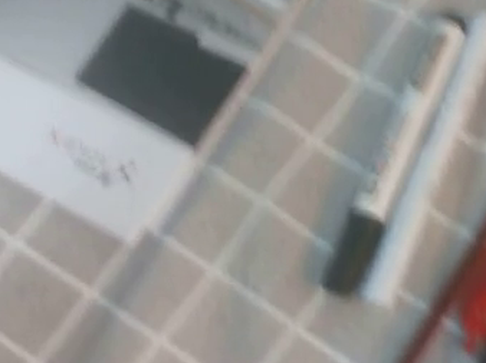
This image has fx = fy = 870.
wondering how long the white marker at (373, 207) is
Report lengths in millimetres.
138

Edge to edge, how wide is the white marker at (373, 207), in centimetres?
1.6

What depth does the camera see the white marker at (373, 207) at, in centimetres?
37.9

